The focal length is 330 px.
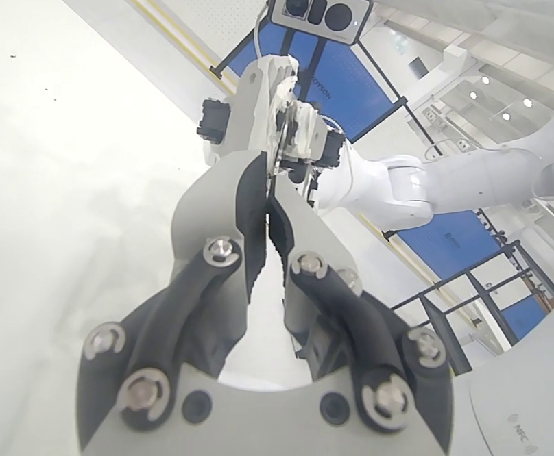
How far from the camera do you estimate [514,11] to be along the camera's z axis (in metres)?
5.129

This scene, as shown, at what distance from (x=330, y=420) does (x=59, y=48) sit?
545 mm

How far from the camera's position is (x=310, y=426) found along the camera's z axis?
2.62 inches

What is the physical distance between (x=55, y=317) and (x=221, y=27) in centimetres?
305.8

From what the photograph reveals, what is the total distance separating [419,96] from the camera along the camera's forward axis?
5.999 m

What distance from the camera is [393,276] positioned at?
12.572ft

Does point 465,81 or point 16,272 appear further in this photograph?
point 465,81

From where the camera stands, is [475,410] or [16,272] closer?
[16,272]

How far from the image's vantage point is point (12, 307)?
23.1 centimetres

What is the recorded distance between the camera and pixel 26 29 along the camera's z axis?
375mm

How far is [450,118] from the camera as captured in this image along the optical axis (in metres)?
6.051

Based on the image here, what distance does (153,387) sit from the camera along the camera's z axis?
0.069 meters

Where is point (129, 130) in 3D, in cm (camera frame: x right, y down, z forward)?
(-21.2, -14.0, 45.2)

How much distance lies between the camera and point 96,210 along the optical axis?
0.335 m

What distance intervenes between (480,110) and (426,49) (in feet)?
5.104

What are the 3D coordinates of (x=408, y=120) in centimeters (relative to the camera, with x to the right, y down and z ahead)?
(145.9, -118.8, 353.1)

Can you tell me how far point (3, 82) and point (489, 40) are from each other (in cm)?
751.7

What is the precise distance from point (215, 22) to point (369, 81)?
1.540 metres

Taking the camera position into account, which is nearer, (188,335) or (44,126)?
(188,335)

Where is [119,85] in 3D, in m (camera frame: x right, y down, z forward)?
(-0.251, -0.226, 0.487)

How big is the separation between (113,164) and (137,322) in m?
0.364

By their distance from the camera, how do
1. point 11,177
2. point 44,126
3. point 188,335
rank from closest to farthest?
point 188,335 < point 11,177 < point 44,126

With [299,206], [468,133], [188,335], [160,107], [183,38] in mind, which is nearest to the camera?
[188,335]
